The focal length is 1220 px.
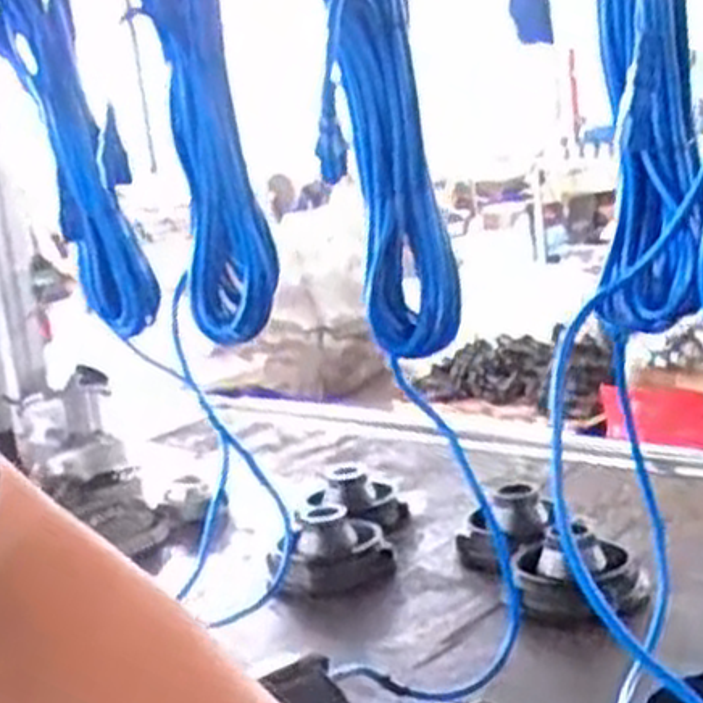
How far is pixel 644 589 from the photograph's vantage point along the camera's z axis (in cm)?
119.8

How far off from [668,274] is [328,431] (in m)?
1.178

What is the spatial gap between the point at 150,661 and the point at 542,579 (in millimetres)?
851

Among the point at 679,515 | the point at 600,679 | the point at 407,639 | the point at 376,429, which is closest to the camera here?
the point at 600,679

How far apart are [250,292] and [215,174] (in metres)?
0.108

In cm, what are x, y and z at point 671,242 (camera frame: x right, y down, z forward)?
(20.5, -7.0, 77.2)

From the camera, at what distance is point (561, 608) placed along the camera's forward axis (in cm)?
114.2

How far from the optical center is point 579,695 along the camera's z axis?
1018mm

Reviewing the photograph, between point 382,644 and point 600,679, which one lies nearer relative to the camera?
point 600,679

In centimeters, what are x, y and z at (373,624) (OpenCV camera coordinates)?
(2.2, 27.6, 122.2)

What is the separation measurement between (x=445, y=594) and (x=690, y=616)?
0.256 meters

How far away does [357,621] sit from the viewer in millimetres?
1238

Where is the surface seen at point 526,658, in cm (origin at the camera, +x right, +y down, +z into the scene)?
(16.1, 28.2, 110.4)

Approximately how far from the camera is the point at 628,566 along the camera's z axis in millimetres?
1207

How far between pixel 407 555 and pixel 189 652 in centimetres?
101.8

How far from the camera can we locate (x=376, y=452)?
186.2 cm

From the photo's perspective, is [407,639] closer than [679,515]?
Yes

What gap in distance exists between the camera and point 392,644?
1.139 meters

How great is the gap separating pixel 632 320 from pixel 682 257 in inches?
2.02

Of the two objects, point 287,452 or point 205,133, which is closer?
point 205,133

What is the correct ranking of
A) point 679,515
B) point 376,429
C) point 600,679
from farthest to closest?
1. point 376,429
2. point 679,515
3. point 600,679

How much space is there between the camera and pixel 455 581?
4.182 ft

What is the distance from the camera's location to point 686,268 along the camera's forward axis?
782 millimetres
